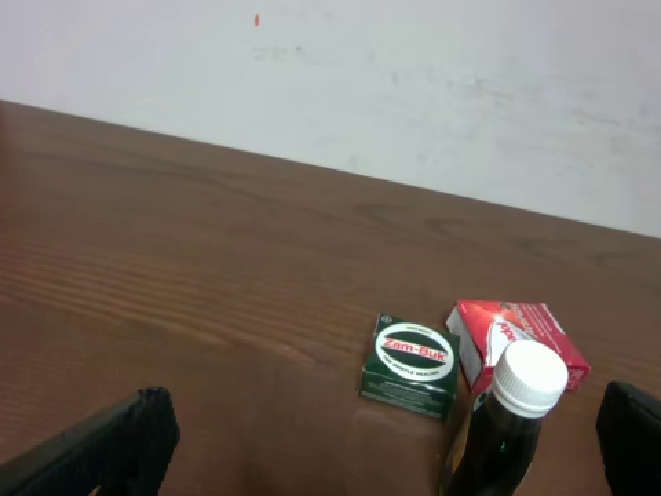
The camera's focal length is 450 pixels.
Q: Which way in the onboard image, up or down, gets the tool pointing at the bottle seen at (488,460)?
A: down
Q: Please find the distance between the red box seen at (490,323) and the gripper's fingertips. I need it in centimetres.
A: 25.6 centimetres
Q: Estimate the straight-line distance from the gripper tips to the green Zam-Buk box seen at (411,365). I need it in centimetres.
A: 20.8 centimetres
Q: How should I move, left or right, to get my gripper in line with the bottle?
A: right
